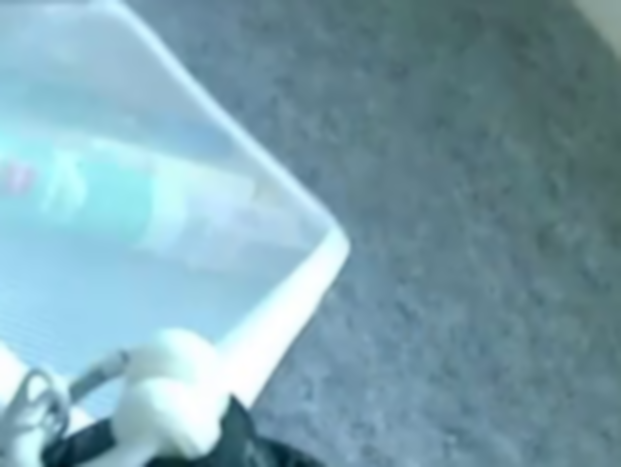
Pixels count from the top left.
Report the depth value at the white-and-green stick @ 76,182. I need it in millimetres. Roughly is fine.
Approximately 264 mm.
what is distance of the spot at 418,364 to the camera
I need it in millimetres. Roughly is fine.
About 314 mm.
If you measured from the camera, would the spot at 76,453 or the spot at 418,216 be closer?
Pretty sure it's the spot at 76,453.
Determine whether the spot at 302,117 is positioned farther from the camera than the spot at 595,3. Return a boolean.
false
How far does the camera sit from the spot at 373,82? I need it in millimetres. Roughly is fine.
379 mm.
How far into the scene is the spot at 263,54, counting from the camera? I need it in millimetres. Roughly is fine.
Depth: 358 mm.
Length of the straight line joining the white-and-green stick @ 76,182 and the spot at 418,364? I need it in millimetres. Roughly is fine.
130 mm
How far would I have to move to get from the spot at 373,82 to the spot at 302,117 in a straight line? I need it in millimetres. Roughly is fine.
They're about 45 mm apart.
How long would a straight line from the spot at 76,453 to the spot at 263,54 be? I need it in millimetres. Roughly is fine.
Roughly 271 mm in a straight line.
